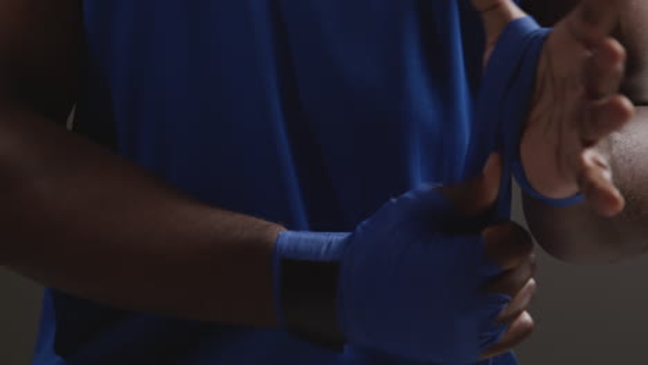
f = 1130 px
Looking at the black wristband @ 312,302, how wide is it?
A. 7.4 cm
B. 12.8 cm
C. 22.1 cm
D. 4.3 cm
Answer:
D. 4.3 cm
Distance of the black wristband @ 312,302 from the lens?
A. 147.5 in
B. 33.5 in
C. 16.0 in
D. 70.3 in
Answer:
B. 33.5 in
